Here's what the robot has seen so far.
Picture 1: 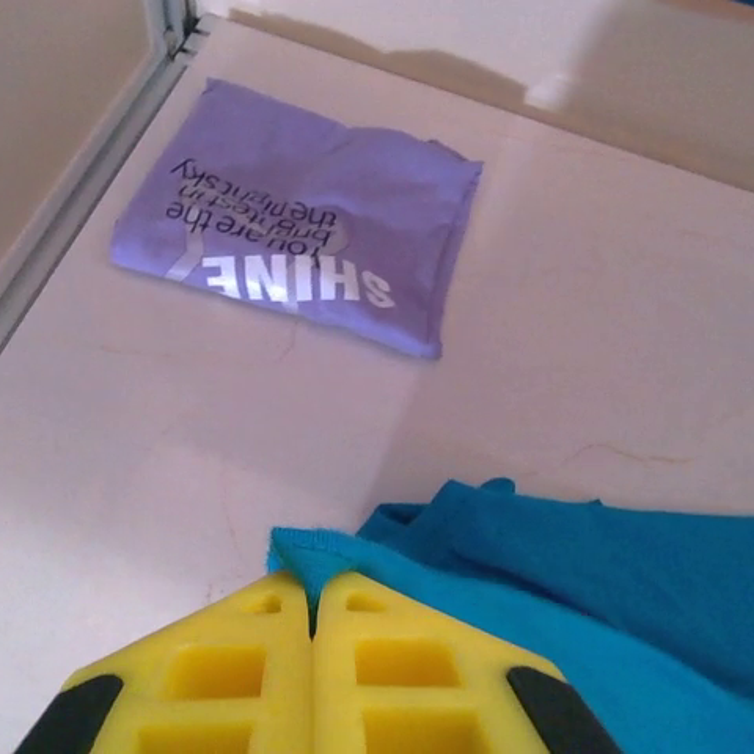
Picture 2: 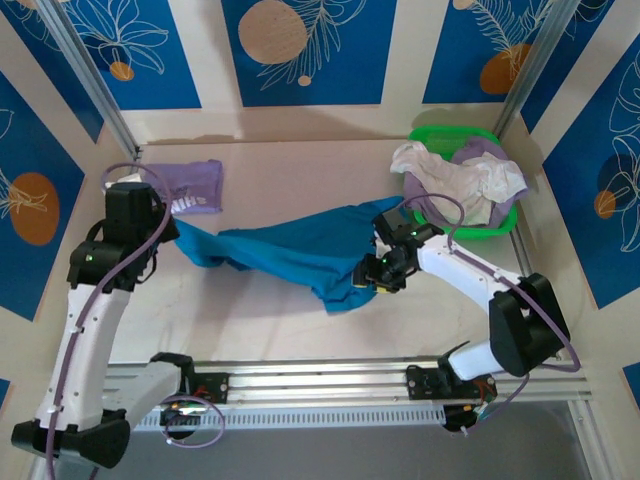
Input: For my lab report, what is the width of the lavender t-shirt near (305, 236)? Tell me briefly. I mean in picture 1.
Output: 23.7 centimeters
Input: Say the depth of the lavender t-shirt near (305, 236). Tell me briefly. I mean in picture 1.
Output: About 43.6 centimeters.
